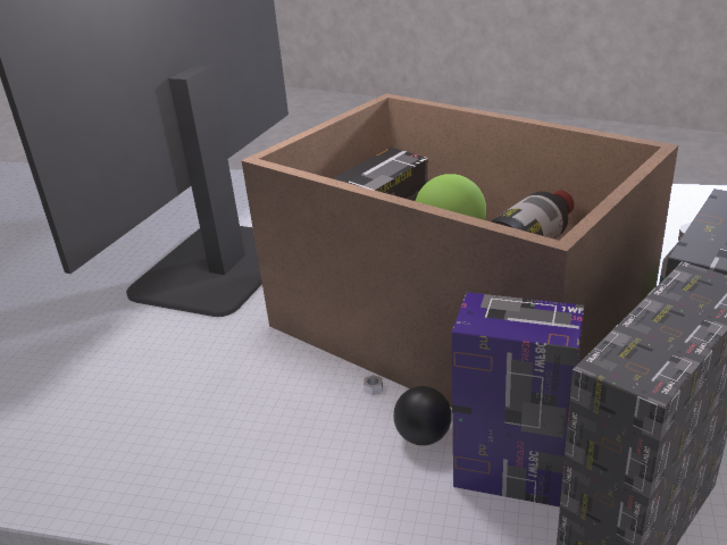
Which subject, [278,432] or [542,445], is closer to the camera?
[542,445]

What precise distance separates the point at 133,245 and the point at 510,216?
2.060 ft

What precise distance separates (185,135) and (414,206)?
373 mm

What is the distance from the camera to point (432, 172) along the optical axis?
0.96 meters

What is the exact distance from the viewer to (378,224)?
711mm

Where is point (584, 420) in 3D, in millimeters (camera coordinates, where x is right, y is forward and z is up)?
(148, 489, -99)

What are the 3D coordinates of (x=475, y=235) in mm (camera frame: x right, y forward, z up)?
(97, 640, 32)

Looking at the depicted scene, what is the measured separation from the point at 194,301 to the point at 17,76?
0.36 m

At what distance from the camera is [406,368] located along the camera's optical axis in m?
0.78

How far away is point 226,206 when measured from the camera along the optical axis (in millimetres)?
991

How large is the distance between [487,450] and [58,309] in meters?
0.63

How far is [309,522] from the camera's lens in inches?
25.59

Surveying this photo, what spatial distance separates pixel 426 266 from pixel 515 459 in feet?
0.63

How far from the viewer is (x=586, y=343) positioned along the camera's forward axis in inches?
27.37

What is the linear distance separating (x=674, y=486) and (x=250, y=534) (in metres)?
0.35

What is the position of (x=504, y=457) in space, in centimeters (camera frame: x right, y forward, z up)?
(12.2, 63.2, -15.9)

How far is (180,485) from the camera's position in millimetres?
700

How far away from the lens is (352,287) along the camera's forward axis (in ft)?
2.56

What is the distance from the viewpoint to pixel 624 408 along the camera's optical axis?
0.46m
